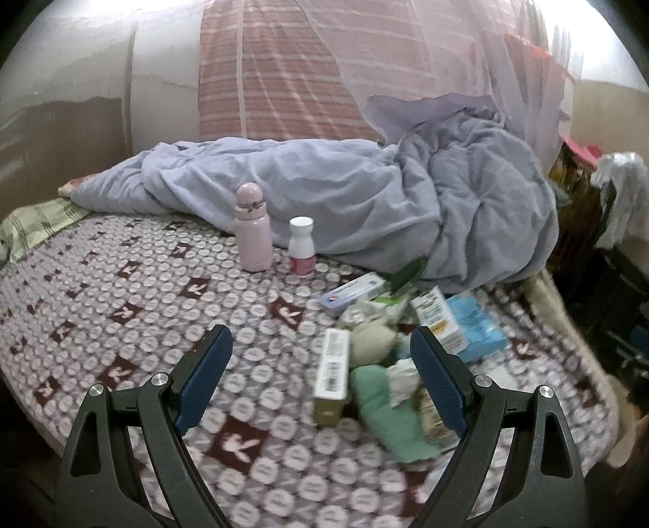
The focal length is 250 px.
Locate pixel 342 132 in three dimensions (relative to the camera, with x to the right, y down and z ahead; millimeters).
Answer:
(131, -781, 1313)

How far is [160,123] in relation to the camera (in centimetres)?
128.6

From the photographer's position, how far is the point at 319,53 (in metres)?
1.069

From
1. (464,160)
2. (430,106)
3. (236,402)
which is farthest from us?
(430,106)

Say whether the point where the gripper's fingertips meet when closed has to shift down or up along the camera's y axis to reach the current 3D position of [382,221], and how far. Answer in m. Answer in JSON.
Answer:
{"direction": "up", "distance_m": 0.109}

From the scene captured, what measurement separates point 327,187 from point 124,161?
975mm

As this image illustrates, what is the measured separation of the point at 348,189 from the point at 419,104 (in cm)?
28.2

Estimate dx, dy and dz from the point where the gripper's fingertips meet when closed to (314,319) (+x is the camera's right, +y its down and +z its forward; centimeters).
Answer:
(-1.0, 4.7, 24.4)

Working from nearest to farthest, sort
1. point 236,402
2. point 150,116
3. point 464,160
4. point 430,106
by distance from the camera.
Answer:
1. point 236,402
2. point 464,160
3. point 430,106
4. point 150,116

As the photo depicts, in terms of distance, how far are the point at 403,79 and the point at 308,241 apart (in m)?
0.393

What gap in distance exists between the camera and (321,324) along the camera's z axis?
0.366m

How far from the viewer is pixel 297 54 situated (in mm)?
1076

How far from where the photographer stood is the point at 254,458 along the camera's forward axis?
0.599 ft

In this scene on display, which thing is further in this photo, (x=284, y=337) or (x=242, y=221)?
(x=242, y=221)

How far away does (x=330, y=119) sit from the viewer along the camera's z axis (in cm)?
128.0

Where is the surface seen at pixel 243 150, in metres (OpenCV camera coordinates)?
(-0.229, -0.343, 0.668)

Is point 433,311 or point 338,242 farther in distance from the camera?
point 338,242

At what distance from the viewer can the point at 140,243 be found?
1.754ft

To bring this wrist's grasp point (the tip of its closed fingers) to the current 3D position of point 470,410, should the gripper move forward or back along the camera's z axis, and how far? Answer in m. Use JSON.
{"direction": "back", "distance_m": 0.069}

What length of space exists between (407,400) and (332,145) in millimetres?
540

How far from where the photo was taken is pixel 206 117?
50.79 inches

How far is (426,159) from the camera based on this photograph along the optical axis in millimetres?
475

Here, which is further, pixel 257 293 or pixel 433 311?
pixel 257 293

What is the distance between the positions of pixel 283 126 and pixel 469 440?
5.151 feet

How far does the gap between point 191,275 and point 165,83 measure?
64.31 inches

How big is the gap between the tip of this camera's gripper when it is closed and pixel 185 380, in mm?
76

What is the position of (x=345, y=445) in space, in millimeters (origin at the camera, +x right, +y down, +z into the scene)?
(25, 179, 202)
